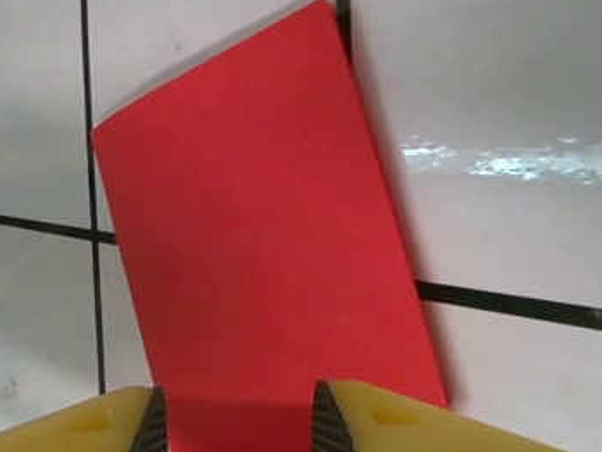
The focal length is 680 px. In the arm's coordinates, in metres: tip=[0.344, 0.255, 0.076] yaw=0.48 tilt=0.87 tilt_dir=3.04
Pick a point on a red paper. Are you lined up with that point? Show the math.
Red paper: pixel (263, 247)
Going straight down, the gripper lands at: (460, 326)
Error right in the image ≈ -0.051 m
Error up in the image ≈ 0.012 m
Image right, in the arm's axes = (cos(yaw), sin(yaw)) = (cos(0.48), sin(0.48)) = (0.887, 0.462)
Image up, in the arm's axes = (-sin(yaw), cos(yaw)) = (-0.462, 0.887)
Move = error right × image right + error up × image up = -0.051 × (0.887, 0.462) + 0.012 × (-0.462, 0.887) = (-0.051, -0.013) m
New position = tip + move = (0.344, 0.255) + (-0.051, -0.013) = (0.293, 0.242) m
Distance to move = √((-0.051)² + (-0.013)²) = 0.053 m
Lined up (within 0.02 m)? 0.053 ≥ 0.02, so no
